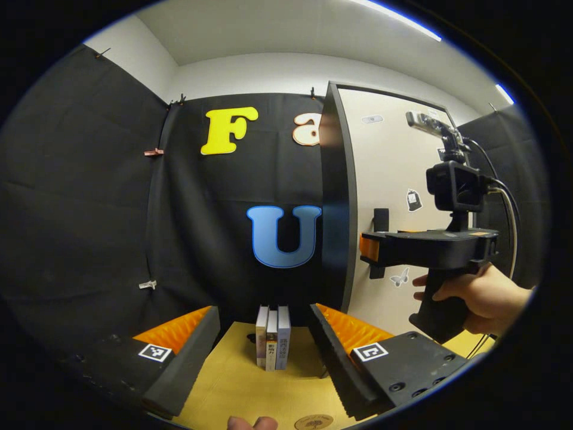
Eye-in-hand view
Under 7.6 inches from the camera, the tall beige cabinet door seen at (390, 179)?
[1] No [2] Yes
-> [1]
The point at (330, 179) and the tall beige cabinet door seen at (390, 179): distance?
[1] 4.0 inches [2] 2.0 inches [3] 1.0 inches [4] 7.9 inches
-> [4]
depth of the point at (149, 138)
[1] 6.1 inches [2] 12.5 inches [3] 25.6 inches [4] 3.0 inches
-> [3]
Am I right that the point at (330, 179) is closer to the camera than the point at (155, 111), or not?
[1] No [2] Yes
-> [2]
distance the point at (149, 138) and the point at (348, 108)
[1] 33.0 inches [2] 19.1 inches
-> [1]
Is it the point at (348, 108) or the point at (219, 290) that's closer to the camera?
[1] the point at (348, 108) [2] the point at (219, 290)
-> [1]
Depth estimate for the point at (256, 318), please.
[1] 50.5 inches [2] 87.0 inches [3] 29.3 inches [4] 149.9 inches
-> [3]
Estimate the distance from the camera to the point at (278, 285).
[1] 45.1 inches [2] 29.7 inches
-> [2]
